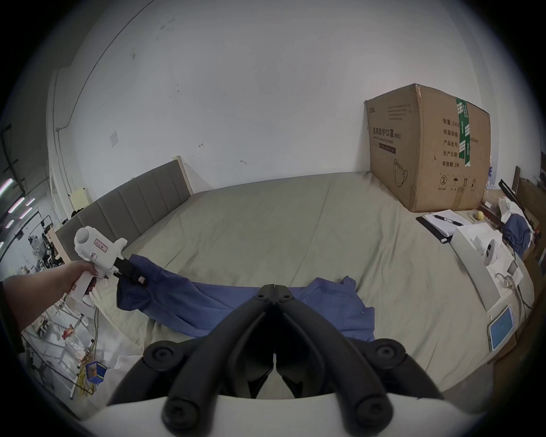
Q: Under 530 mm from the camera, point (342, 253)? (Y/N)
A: Y
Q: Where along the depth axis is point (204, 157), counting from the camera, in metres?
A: 1.20 m
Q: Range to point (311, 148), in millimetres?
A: 1025 mm
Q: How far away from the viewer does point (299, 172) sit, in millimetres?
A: 1132 mm
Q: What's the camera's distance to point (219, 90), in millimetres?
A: 896 mm
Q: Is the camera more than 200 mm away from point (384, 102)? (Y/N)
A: Y
